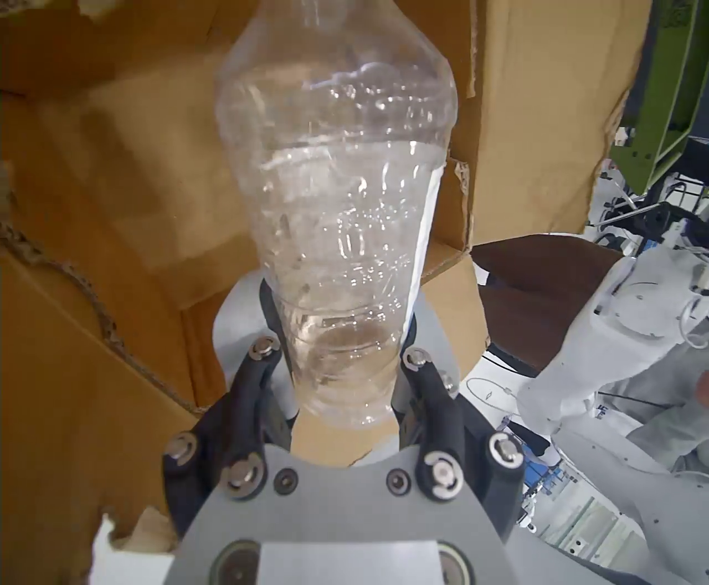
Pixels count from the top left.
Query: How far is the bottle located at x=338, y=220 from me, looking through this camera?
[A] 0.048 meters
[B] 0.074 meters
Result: B
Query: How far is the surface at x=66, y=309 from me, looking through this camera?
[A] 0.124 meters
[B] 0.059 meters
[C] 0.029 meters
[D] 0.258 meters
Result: A
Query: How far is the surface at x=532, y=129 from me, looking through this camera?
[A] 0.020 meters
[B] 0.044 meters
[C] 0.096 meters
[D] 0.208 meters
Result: D
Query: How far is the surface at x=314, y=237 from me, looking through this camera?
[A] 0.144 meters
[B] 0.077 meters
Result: B
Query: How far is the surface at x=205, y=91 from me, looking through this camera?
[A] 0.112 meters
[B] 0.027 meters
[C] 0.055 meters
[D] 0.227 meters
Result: D
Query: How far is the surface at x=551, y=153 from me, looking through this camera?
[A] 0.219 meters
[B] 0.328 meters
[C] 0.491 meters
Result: A
